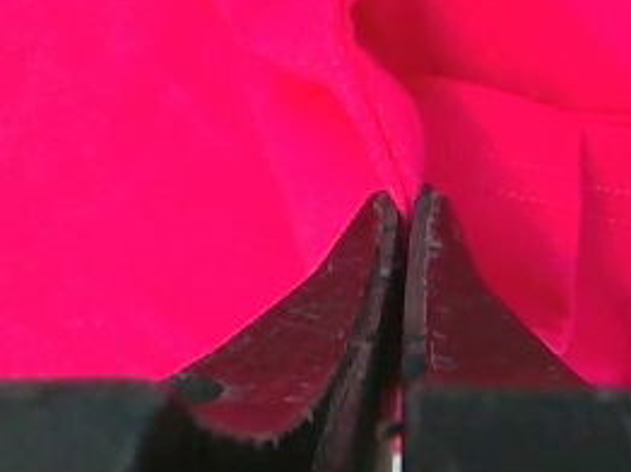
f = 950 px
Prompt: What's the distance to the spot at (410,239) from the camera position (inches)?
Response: 4.8

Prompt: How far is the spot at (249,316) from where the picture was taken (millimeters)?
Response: 233

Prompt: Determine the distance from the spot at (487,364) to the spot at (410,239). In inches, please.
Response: 1.6

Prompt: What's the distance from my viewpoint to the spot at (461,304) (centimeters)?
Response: 9.8

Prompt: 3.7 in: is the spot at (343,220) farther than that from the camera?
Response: Yes.

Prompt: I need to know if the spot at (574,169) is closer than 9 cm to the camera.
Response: No.

